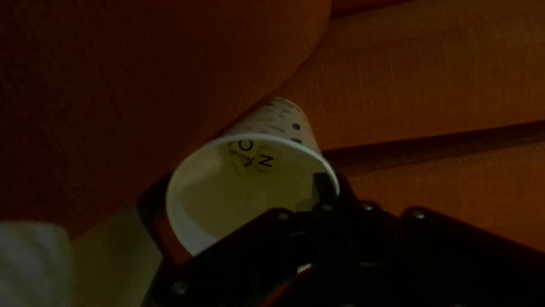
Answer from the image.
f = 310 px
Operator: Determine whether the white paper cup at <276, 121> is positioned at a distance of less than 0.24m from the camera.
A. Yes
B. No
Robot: A
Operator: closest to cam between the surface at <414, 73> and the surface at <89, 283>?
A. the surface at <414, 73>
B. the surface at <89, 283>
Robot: A
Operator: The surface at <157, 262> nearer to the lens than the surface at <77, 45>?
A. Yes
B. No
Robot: B
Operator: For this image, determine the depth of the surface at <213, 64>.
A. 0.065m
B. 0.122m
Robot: B
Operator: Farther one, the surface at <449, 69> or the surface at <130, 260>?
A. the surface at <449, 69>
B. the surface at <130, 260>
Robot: B
